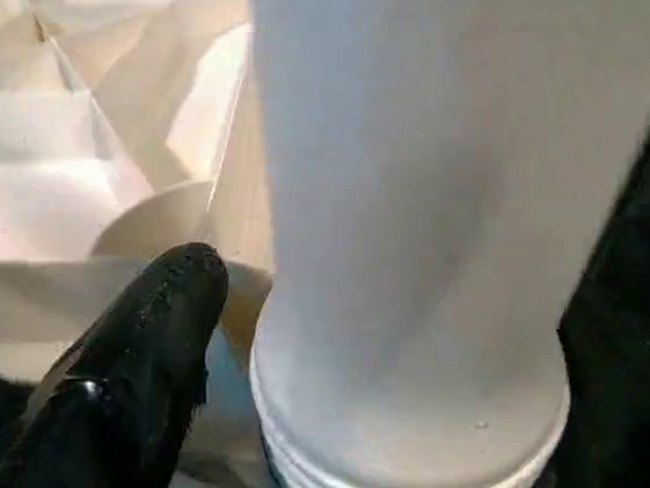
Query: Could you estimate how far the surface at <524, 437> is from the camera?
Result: Roughly 2.7 inches.
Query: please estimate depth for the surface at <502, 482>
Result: Roughly 2.7 inches.
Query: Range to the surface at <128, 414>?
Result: Roughly 2.2 inches.
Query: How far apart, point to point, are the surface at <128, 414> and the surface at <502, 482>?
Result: Roughly 2.2 inches.
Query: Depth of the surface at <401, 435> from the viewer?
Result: Roughly 2.7 inches.
